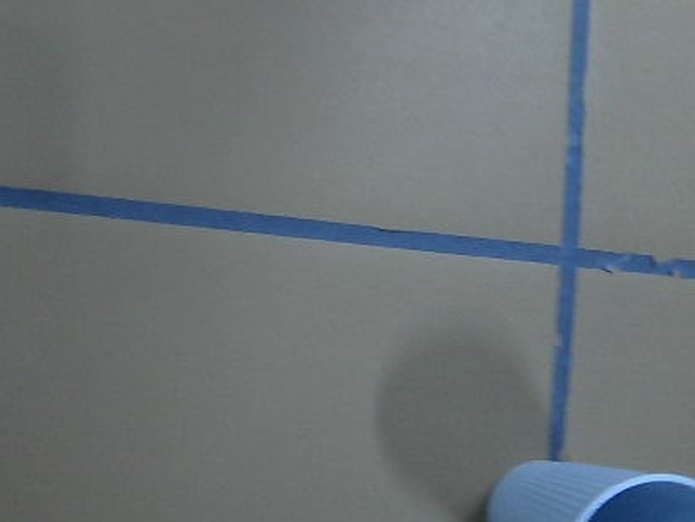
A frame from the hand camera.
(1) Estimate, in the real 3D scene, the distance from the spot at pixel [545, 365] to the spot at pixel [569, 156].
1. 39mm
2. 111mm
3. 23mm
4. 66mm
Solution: 2.
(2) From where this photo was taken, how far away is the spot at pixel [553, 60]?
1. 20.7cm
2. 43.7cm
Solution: 2.
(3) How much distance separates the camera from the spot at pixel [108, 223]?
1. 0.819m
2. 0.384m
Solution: 2.
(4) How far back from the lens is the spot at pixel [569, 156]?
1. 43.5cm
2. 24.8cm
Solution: 1.
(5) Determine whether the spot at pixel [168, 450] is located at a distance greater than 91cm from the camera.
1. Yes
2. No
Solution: 2.
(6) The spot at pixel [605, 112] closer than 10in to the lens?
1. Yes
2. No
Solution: 2.
